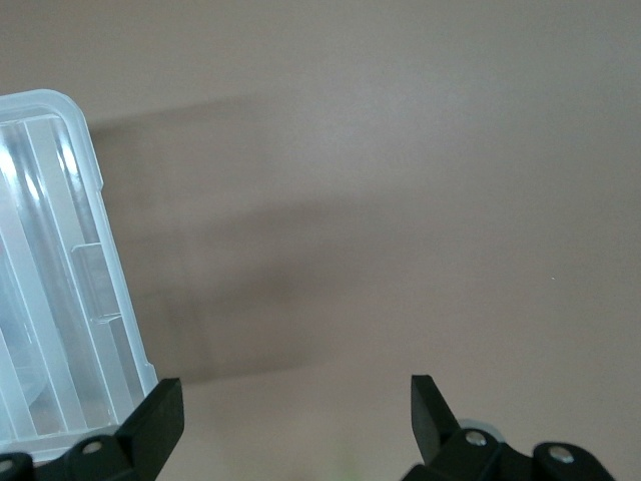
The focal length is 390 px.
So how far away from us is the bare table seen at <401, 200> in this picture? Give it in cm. About 56.1 centimeters
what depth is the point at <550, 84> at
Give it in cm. About 52.6 centimeters
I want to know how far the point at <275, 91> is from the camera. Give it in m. About 0.533 meters
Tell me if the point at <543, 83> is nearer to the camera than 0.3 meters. No
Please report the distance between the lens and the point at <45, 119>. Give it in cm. About 37.1 centimeters
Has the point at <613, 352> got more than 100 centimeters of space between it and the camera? No
